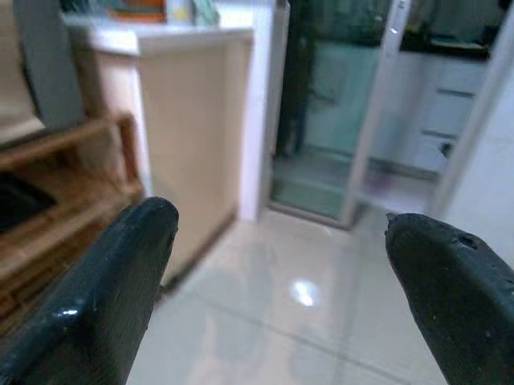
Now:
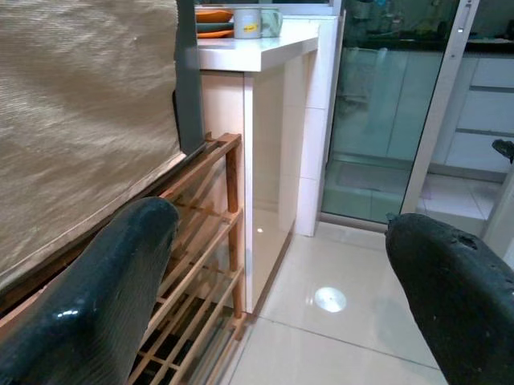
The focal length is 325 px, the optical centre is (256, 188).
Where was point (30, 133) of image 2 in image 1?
out of view
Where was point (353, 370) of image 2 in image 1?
[250, 346]
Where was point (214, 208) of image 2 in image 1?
[118, 180]
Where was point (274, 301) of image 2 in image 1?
[197, 278]
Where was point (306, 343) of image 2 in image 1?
[214, 318]
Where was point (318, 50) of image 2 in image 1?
[255, 41]
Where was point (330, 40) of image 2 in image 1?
[267, 31]
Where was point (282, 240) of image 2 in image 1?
[215, 222]
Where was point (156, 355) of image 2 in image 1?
hidden
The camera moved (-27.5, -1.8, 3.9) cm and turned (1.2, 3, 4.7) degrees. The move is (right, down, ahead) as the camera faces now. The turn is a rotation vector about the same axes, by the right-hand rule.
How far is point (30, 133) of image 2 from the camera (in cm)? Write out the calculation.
In image 1: out of view, so can't triangulate
Depth ~ 26.5 cm
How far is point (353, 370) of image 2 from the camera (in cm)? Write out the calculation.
In image 1: (250, 346)
Lens distortion: small
Corrected for the turn = (250, 346) rotated by (-1.2, -3, -4.7) degrees = (246, 355)
Parallax in x = 246 - 353 = -107 px
Pixels from centre = 246 - 256 = -10 px
Depth = (focal length * move right - pixels from centre * move ahead) / parallax = (325 * (-27.5) - (-10) * 3.9) / (-107) = (-8937.5 - (-39)) / (-107) = -8898.5 / (-107) = 83.2 cm
